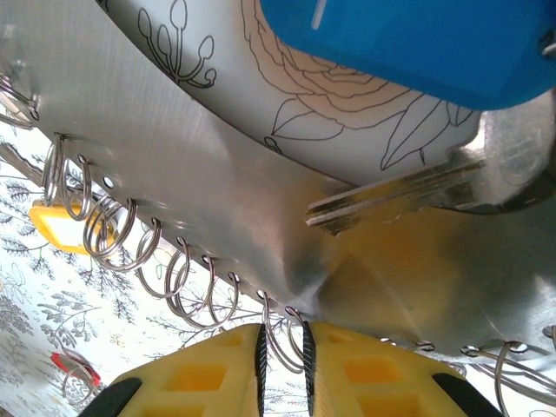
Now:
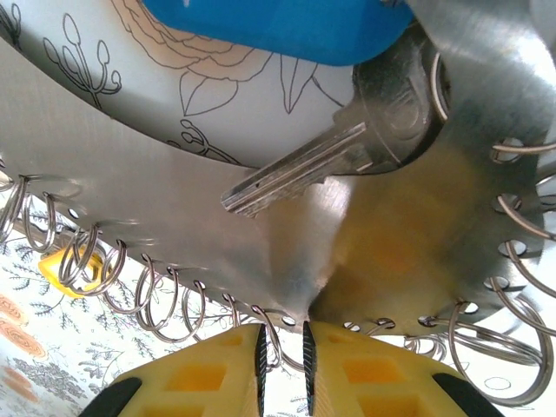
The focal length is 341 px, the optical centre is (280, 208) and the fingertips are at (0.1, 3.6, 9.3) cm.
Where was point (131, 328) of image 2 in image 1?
[117, 291]
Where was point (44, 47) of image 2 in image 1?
[138, 16]
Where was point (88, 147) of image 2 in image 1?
[152, 123]
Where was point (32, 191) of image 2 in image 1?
[66, 151]
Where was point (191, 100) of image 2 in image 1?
[286, 124]
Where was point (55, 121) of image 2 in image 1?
[120, 87]
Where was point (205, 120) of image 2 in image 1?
[292, 146]
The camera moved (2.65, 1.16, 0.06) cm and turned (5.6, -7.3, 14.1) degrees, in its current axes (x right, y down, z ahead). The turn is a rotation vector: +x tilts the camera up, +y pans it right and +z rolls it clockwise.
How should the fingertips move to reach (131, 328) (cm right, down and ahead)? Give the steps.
In image 1: (117, 291)
Lens distortion: small
With the camera's turn undone = (117, 291) rotated by (-5.6, 7.3, -14.1) degrees = (191, 354)
Parallax in x = 191 - 131 = 60 px
Pixels from centre = 191 - 280 = -89 px
Depth = (focal length * move right - pixels from centre * move ahead) / parallax = (341 * 2.65 - (-89) * 0.06) / 60 = (903.65 - (-5.34)) / 60 = 908.99 / 60 = 15.1 cm
Right of the camera = (x - centre x) * depth / focal length = (131 - 280) * 15.1 / 341 = -6.6 cm
Down from the camera = (y - centre y) * depth / focal length = (328 - 208) * 15.1 / 341 = 5.3 cm
From the fingertips = (right, down, depth) - fingertips = (-6.6, 5.3, 15.1) - (0.1, 3.6, 9.3) = (-6.7, 1.7, 5.8) cm
Between the fingers? no
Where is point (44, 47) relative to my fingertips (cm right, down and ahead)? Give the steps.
In image 1: (138, 16)
Lens distortion: small
With the camera's turn undone = (138, 16) rotated by (-5.6, 7.3, -14.1) degrees = (157, 96)
Parallax in x = 157 - 44 = 113 px
Pixels from centre = 157 - 280 = -123 px
Depth = (focal length * move right - pixels from centre * move ahead) / parallax = (341 * 2.65 - (-123) * 0.06) / 113 = (903.65 - (-7.38)) / 113 = 911.03 / 113 = 8.1 cm
Right of the camera ≈ -5.7 cm
Down from the camera ≈ -3.9 cm
From the fingertips = (right, down, depth) - fingertips = (-5.7, -3.9, 8.1) - (0.1, 3.6, 9.3) = (-5.8, -7.5, -1.2) cm
Between the fingers? no
